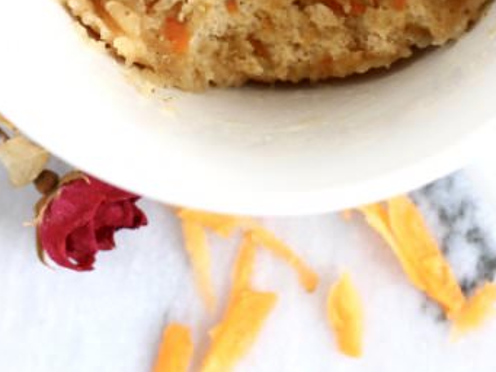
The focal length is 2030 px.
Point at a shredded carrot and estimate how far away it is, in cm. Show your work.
Position in the image: (428, 262)
Edges: (376, 204), (482, 321)
Span in pixels = sqrt((482 - 376)**2 + (321 - 204)**2) = 158 px
Actual span ~ 2.6 cm
Depth = focal length * actual span / span in pixels = 2030 * 2.6 / 158 = 33.4 cm
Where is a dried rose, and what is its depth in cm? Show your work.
Position in the image: (83, 220)
Edges: (38, 244), (136, 195)
Span in pixels = sqrt((136 - 38)**2 + (244 - 195)**2) = 110 px
Actual span ~ 1.8 cm
Depth = focal length * actual span / span in pixels = 2030 * 1.8 / 110 = 33.2 cm
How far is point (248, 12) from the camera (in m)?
0.30
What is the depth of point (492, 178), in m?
0.29
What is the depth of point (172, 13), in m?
0.29
